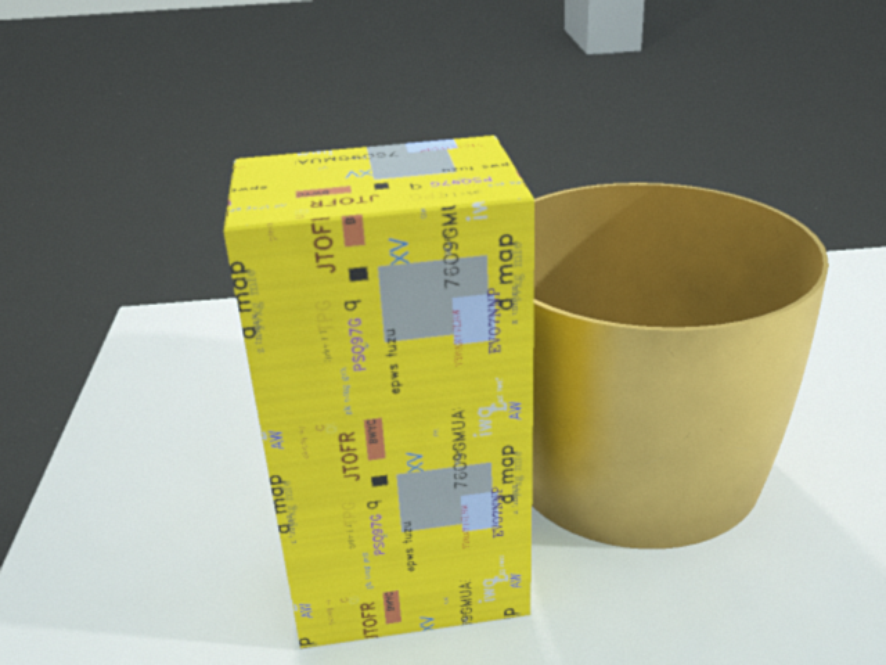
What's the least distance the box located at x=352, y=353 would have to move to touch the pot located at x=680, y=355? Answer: 0.5 cm
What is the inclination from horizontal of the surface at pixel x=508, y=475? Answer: 90 deg
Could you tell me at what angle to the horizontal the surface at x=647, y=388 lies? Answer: 88 deg
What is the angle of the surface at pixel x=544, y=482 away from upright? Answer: 8 deg
